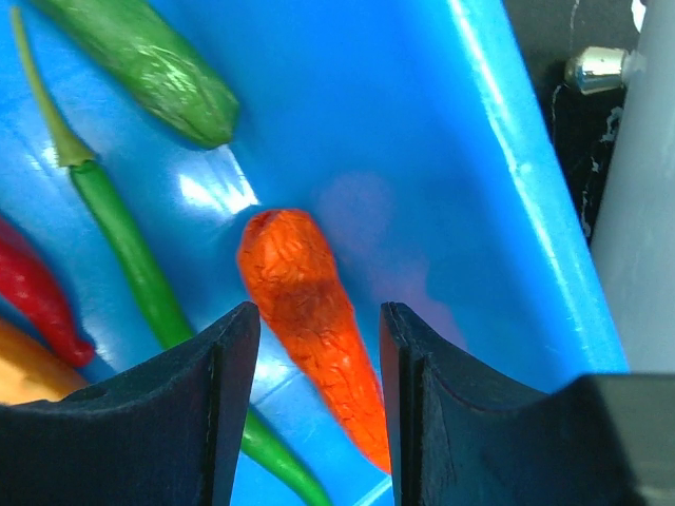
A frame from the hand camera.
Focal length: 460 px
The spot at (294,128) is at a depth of 14 centimetres.
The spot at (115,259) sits 17 centimetres from the camera.
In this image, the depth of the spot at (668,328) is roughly 15 centimetres.
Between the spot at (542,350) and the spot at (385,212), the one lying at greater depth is the spot at (385,212).
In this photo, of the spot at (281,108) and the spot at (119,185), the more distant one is the spot at (119,185).
